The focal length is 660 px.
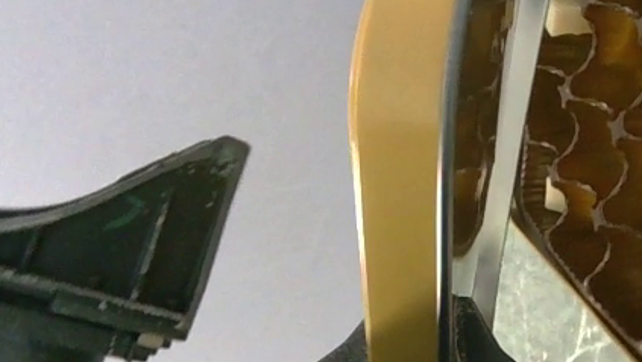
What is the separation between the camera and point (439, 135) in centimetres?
8.6

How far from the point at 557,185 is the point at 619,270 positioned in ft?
0.17

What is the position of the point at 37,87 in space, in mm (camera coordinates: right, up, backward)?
(-256, 85, -681)

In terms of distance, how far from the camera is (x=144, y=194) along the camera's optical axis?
0.921ft

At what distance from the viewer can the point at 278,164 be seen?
2.398 feet

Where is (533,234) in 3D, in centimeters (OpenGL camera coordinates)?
(11.4, -2.8, -34.1)

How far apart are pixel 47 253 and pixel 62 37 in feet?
1.51

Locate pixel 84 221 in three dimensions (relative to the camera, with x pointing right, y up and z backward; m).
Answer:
(-0.088, -0.016, -0.274)

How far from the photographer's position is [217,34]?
0.71 m

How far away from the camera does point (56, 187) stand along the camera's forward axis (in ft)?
2.27

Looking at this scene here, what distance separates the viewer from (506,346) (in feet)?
1.68

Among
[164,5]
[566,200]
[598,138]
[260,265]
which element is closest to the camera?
[598,138]

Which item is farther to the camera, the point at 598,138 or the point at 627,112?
the point at 598,138

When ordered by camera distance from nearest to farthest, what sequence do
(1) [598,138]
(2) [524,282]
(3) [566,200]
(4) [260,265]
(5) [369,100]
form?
(5) [369,100] → (1) [598,138] → (3) [566,200] → (2) [524,282] → (4) [260,265]

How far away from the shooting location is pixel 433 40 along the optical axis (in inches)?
3.48

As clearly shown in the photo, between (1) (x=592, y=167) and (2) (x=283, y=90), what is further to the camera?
(2) (x=283, y=90)

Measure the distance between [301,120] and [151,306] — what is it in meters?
0.47

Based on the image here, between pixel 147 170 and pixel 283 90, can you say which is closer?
pixel 147 170

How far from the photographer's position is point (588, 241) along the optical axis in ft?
1.04

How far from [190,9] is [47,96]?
0.509 feet

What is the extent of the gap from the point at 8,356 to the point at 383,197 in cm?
24.3

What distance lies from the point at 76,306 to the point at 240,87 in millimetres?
469

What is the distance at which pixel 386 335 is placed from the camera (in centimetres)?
9.5
